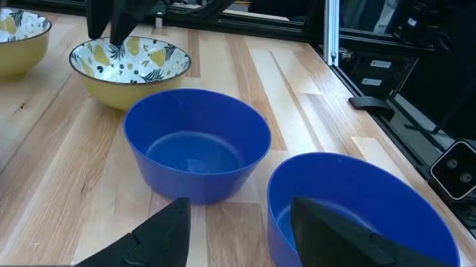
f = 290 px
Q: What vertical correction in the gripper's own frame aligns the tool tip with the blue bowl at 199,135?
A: 2.0 centimetres down.
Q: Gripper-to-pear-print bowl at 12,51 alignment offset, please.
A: 22.7 centimetres left, 6.3 centimetres up.
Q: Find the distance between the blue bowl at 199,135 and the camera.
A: 29.7 centimetres.
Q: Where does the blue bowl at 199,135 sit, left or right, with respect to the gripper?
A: Left.
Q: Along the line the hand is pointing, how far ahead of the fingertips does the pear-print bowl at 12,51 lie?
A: 22.3 centimetres.
